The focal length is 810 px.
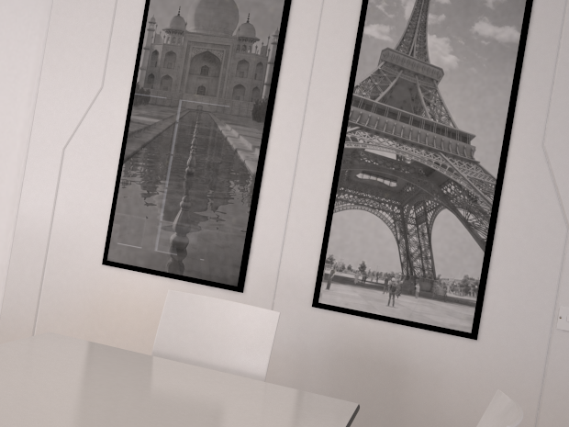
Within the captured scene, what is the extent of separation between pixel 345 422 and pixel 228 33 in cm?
229

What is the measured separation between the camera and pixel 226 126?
414cm

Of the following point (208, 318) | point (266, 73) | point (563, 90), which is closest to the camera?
point (208, 318)

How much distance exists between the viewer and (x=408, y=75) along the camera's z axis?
3.96 metres

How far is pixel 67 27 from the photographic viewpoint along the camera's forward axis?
4356mm

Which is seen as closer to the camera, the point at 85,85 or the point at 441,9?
the point at 441,9

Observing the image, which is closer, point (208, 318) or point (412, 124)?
point (208, 318)

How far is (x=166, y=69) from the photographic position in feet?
13.8

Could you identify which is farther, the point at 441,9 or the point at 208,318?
the point at 441,9

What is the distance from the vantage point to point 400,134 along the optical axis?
13.0 ft

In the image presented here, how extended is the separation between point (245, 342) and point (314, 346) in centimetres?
90

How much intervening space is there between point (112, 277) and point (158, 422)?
2.17 meters

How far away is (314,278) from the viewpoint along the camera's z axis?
13.3ft

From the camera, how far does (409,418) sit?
3.95m

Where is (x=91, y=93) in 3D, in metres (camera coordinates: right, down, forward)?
(-1.04, -0.65, 4.32)

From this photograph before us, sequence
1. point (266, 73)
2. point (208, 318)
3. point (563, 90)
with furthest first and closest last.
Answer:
point (266, 73)
point (563, 90)
point (208, 318)

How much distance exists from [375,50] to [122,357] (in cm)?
200

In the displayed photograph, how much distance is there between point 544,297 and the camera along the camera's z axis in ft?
12.6

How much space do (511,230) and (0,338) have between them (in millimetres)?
2734

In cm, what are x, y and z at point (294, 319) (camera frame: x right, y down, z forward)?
(5, 52, 407)

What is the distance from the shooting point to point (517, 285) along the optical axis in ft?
12.7

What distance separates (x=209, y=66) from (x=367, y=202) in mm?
1071

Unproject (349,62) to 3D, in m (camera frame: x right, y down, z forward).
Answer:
(0.32, -0.74, 4.04)
